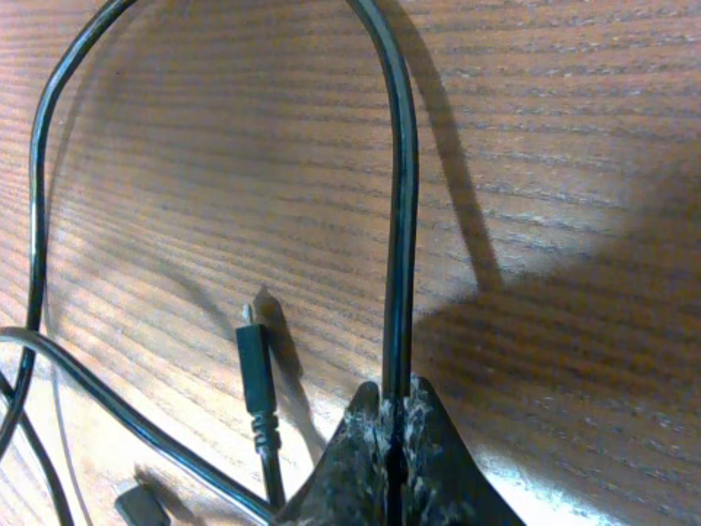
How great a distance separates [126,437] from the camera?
6.92 inches

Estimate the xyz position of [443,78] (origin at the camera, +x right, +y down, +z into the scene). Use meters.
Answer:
(0.019, -0.037, 0.093)

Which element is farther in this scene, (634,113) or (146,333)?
(146,333)

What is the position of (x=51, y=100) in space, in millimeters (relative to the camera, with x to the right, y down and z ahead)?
(-108, -59, 177)

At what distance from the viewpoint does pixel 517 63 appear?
8.4 centimetres

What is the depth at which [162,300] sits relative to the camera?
15.5 centimetres

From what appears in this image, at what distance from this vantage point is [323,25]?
0.109 metres

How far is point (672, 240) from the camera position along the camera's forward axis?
2.85 inches

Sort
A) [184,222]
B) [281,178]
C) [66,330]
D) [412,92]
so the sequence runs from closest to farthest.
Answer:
[412,92] → [281,178] → [184,222] → [66,330]

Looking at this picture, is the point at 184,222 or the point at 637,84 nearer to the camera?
the point at 637,84

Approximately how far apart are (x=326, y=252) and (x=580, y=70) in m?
0.065

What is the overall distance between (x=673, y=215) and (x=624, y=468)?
4.5 centimetres

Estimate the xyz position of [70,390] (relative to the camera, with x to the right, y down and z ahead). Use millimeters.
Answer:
(-112, 51, 198)

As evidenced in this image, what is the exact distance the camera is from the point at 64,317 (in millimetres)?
195

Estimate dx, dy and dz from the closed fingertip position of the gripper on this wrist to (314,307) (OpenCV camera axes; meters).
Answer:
(-0.015, -0.023, 0.023)

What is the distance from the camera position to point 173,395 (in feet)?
0.514

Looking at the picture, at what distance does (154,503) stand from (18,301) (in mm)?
115

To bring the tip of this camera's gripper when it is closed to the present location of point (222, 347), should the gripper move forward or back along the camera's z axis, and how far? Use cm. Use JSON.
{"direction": "forward", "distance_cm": 4.5}

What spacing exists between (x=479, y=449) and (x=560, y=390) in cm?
2.2

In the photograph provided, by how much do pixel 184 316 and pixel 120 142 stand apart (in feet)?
0.204

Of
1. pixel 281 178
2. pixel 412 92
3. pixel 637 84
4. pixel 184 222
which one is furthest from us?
pixel 184 222

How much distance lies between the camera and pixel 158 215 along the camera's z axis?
5.97 inches

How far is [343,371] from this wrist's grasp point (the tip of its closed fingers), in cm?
2.3

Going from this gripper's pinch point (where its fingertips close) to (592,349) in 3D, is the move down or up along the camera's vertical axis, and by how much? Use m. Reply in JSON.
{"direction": "up", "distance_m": 0.019}

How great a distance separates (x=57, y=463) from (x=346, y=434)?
193 millimetres

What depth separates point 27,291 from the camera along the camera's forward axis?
21.2 cm

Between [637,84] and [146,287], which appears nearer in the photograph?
[637,84]
